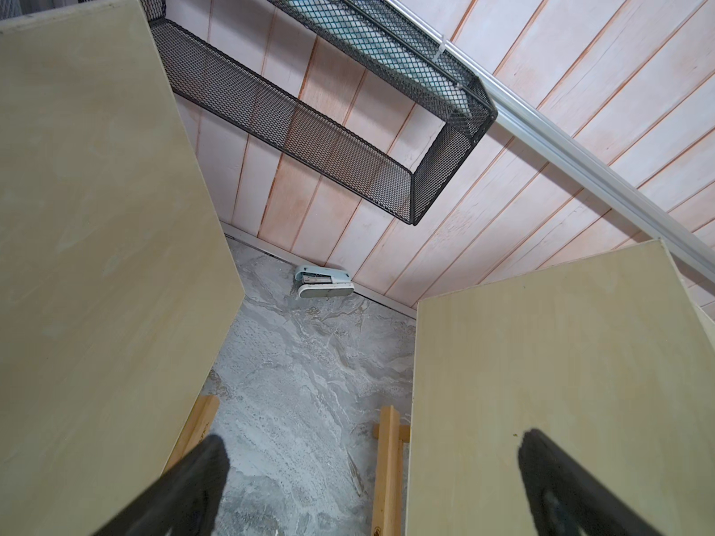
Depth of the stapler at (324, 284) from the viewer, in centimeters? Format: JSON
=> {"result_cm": 51.7}
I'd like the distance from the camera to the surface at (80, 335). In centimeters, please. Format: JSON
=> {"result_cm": 19.5}
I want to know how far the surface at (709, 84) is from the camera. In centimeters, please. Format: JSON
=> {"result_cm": 32.3}
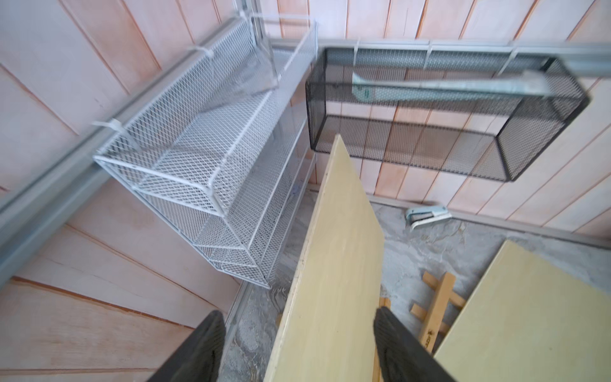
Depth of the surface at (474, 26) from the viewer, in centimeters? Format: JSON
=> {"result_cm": 30.8}
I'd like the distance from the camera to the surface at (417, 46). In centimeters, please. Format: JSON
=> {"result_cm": 33.4}
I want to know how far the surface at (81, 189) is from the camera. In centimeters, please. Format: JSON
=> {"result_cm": 20.7}
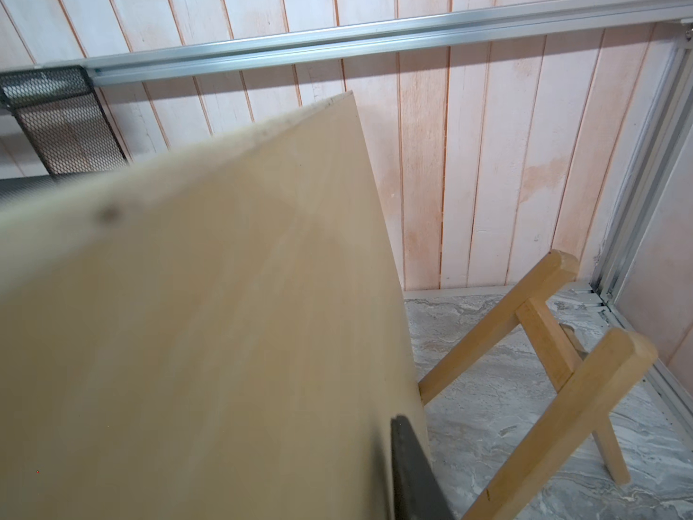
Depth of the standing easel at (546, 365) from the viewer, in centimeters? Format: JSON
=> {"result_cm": 20.9}
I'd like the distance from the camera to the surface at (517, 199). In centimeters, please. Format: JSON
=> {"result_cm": 48.0}
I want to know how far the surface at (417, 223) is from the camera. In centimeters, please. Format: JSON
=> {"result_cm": 52.0}
